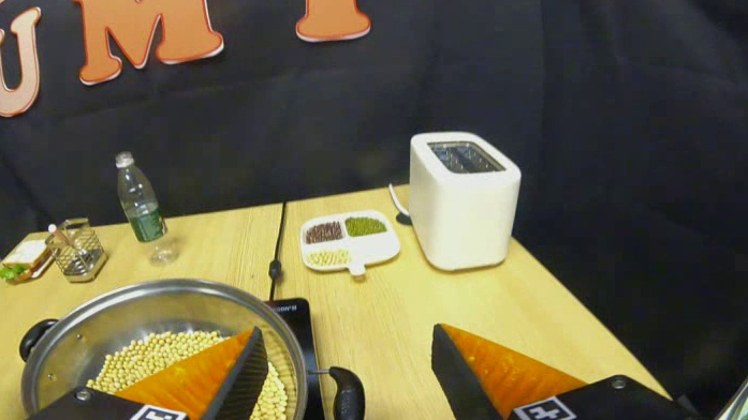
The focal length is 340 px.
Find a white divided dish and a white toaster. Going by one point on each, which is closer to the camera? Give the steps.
White divided dish: pixel (337, 250), depth ≈ 54.4 cm
White toaster: pixel (462, 175), depth ≈ 41.3 cm
Compare the depths: 41.3 < 54.4
Answer: white toaster
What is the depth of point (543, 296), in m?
0.382
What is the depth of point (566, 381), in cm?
7.4
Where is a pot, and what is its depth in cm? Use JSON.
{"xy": [175, 303], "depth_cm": 30.3}
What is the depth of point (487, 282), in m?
0.432
